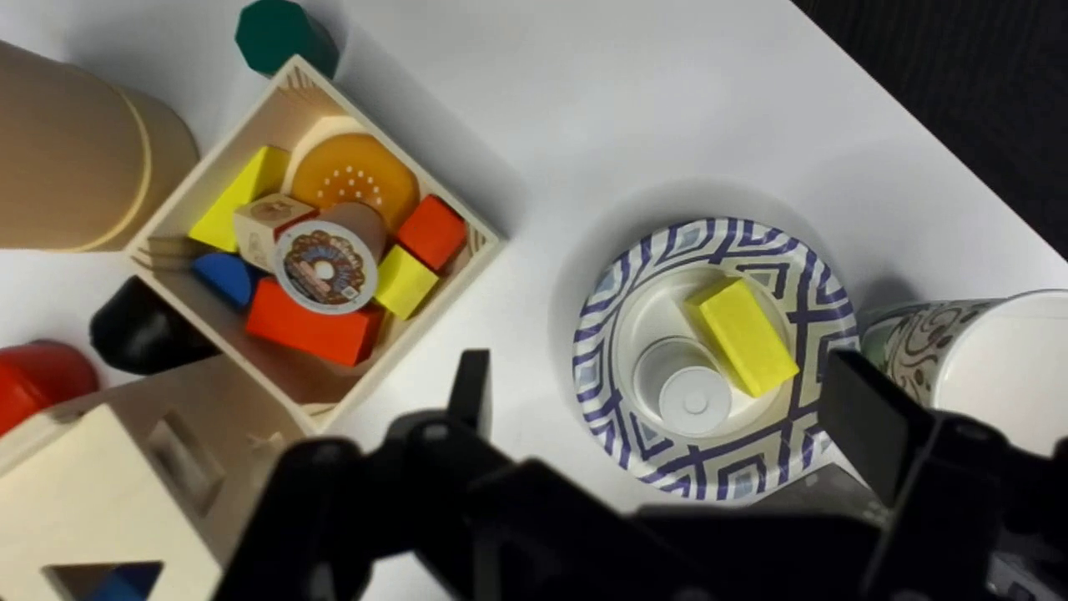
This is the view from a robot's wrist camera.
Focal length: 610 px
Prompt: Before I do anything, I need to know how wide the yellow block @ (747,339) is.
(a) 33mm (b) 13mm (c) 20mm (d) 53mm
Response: (a)

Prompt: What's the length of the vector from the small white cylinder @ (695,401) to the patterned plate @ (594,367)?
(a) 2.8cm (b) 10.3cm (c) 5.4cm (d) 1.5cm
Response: (c)

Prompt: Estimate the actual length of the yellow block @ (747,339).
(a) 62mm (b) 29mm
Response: (a)

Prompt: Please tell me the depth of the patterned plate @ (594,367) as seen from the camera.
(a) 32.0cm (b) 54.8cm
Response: (a)

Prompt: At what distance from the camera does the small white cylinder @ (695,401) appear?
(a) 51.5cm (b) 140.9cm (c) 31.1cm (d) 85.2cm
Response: (c)

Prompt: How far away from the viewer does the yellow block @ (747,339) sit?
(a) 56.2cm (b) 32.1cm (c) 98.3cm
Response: (b)

